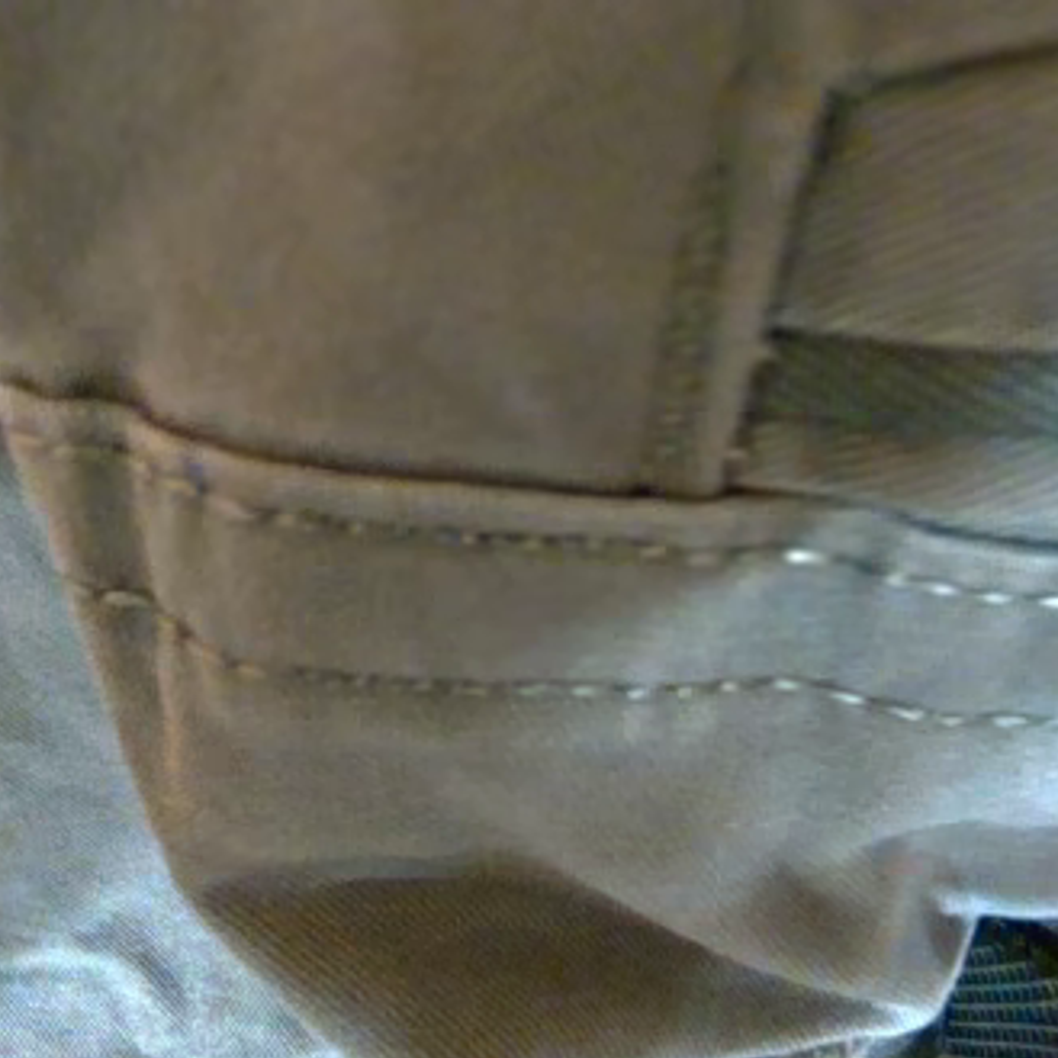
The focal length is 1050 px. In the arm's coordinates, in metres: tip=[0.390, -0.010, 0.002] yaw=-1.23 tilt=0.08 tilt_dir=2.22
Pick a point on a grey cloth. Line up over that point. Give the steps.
Grey cloth: at (641, 693)
Spot straight below the gripper: (455, 939)
Error right in the image ≈ 0.015 m
Error up in the image ≈ 0.028 m
Image right, in the arm's axes = (cos(yaw), sin(yaw)) = (cos(-1.23), sin(-1.23)) = (0.334, -0.942)
Image up, in the arm's axes = (-sin(yaw), cos(yaw)) = (0.942, 0.334)
Move = error right * image right + error up * image up = 0.015 * (0.334, -0.942) + 0.028 * (0.942, 0.334) = (0.031, -0.005) m
Target = tip + move = (0.390, -0.010) + (0.031, -0.005) = (0.421, -0.015) m
Length of the move = sqrt(0.031^2 + (-0.005)^2) = 0.031 m
Already lined up (within 0.02 m)? 0.031 >= 0.02, so no
